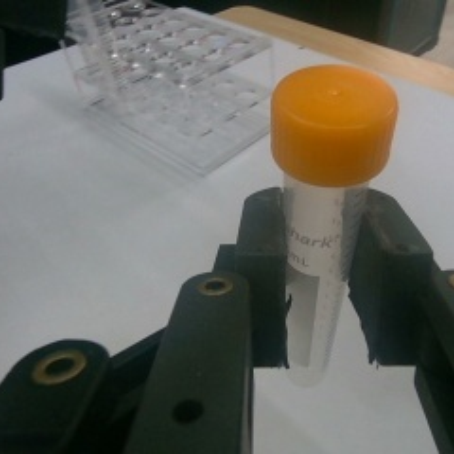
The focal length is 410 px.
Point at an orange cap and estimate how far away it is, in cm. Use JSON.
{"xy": [333, 103], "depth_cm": 5.9}
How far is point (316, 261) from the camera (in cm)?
7.9
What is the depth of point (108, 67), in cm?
30.4
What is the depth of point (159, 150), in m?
0.318
